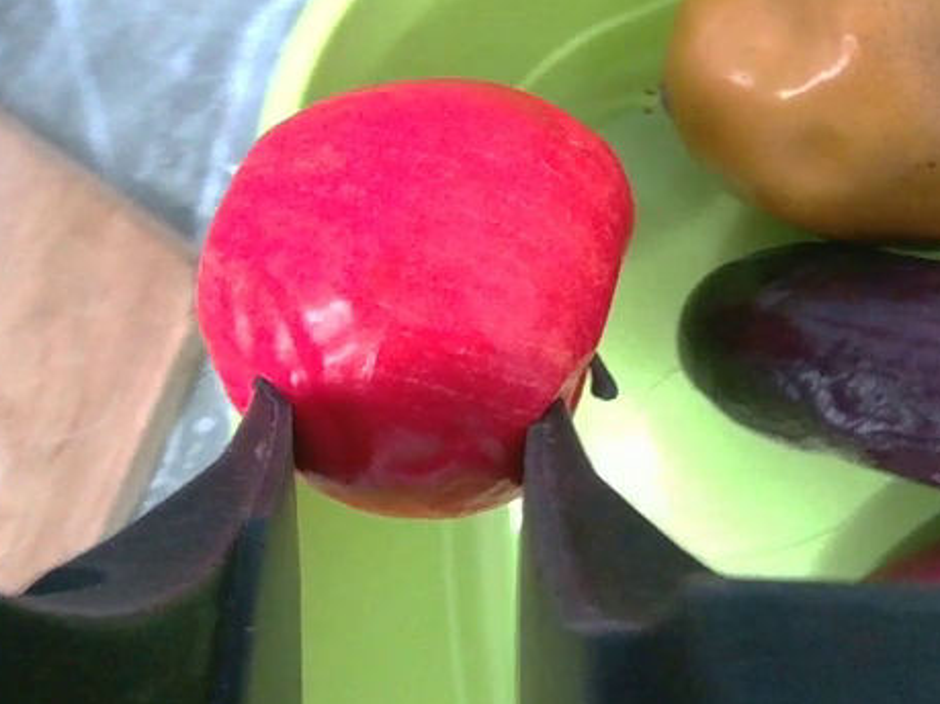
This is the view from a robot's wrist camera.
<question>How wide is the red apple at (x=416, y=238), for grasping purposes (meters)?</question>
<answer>It measures about 0.062 meters.</answer>
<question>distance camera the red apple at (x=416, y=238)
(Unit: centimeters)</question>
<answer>Around 12.8 centimeters.</answer>
